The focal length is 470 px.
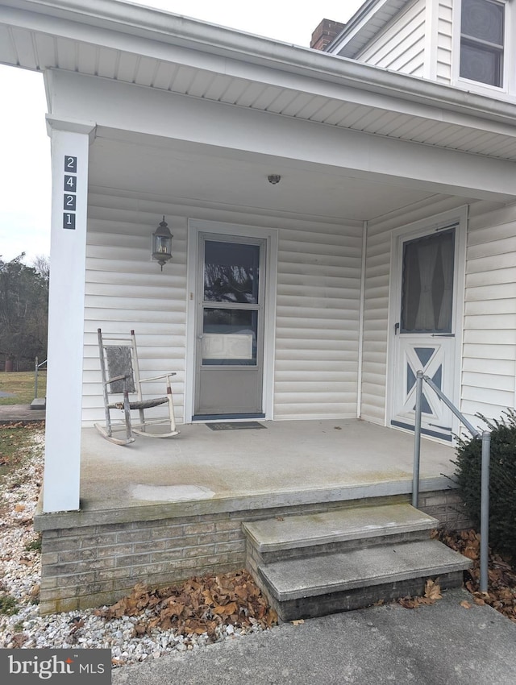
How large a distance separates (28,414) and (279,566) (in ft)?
18.8

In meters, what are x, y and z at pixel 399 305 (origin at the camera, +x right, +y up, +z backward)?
(1.46, 0.38, -4.88)

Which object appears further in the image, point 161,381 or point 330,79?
point 161,381

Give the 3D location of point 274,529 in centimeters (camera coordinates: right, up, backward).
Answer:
(9, -103, -260)

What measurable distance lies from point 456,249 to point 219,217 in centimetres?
229

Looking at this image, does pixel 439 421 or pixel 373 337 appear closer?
pixel 439 421

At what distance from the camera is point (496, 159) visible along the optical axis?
3500 millimetres

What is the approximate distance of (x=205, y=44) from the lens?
2.38m

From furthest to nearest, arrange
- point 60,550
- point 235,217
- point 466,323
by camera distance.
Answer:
1. point 235,217
2. point 466,323
3. point 60,550

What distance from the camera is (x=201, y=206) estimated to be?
4773 mm

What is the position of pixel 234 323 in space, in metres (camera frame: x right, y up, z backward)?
(-0.25, 0.20, -4.98)

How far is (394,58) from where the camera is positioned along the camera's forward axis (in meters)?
4.79

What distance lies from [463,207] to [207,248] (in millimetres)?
2442

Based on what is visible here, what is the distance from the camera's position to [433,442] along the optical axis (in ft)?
14.1

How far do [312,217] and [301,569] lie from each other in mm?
3766

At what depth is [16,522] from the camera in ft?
11.3

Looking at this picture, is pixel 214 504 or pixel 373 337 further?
pixel 373 337

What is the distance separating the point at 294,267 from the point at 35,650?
13.2 feet

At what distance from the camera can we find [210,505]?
102 inches

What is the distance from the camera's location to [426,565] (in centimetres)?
251

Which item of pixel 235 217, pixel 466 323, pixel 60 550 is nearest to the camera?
pixel 60 550

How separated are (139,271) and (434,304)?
112 inches

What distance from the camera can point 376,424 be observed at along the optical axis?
5105 mm
